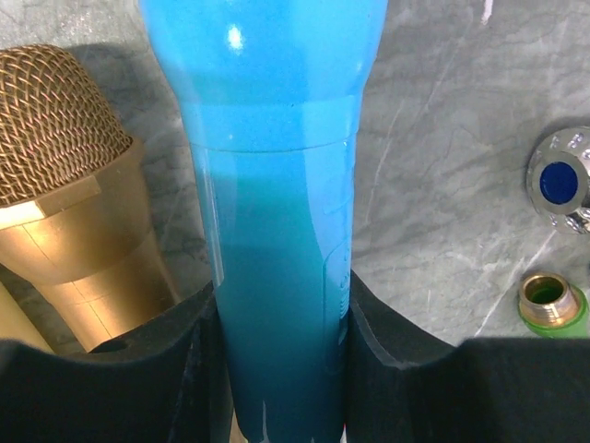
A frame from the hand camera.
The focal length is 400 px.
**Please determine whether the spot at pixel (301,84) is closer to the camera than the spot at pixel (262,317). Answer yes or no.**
Yes

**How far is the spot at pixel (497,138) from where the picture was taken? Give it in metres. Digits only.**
0.153

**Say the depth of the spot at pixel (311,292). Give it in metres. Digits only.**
0.086

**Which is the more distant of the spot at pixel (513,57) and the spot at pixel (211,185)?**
spot at pixel (513,57)

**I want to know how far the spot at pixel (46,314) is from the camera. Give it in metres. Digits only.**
0.150

